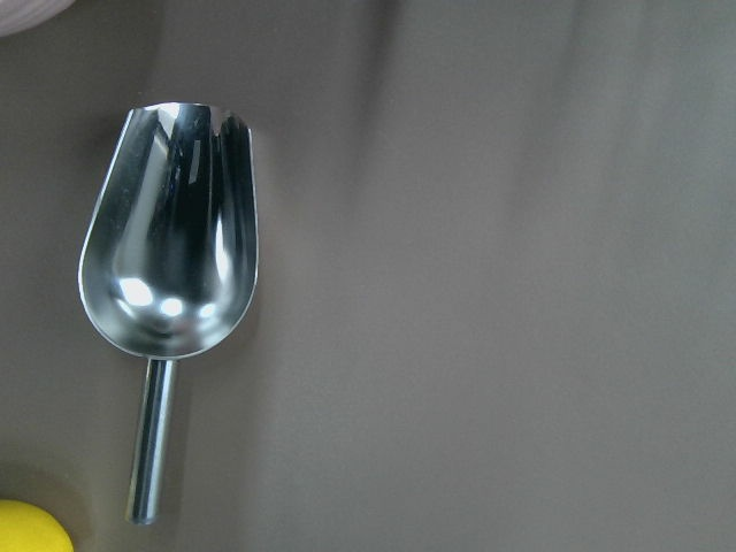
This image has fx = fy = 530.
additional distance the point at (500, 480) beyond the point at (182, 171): 53 millimetres
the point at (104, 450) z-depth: 341 millimetres
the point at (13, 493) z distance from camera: 344 millimetres
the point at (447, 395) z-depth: 340 millimetres
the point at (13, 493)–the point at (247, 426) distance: 161 millimetres
